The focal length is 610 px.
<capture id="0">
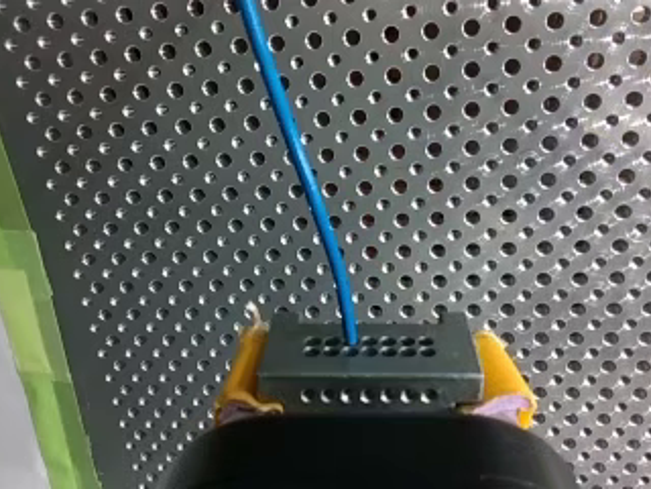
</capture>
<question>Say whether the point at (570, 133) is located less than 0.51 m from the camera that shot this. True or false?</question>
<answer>true</answer>
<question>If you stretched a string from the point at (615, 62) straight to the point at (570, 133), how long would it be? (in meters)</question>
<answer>The distance is about 0.039 m.</answer>
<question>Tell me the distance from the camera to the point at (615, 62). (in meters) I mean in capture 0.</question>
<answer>The depth is 0.299 m.</answer>
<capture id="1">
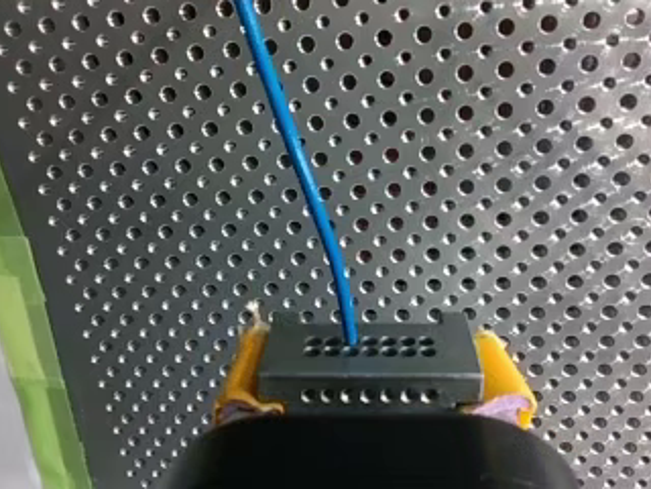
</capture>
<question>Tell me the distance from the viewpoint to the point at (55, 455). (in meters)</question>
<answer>0.469 m or so.</answer>
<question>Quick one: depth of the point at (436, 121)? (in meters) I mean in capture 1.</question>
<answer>It's 0.323 m away.</answer>
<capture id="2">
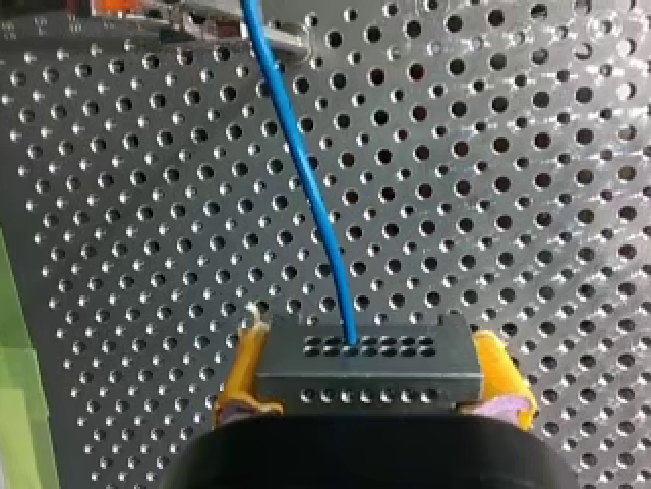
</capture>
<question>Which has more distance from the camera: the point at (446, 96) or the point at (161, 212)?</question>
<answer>Farther: the point at (161, 212)</answer>
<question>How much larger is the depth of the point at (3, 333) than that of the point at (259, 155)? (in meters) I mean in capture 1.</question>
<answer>The point at (3, 333) is farther by 0.083 m.</answer>
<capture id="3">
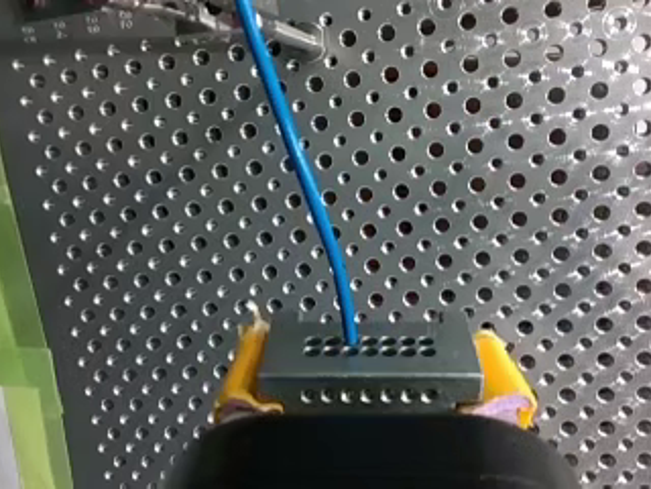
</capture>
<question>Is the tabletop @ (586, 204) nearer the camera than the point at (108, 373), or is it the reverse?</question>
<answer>The tabletop @ (586, 204) is closer to the camera.</answer>
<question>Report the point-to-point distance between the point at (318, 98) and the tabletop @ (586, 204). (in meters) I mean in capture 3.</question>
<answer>approx 0.149 m</answer>
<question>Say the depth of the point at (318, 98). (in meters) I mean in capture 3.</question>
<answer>Somewhere near 0.325 m.</answer>
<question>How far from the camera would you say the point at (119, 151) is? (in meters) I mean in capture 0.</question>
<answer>Around 0.366 m.</answer>
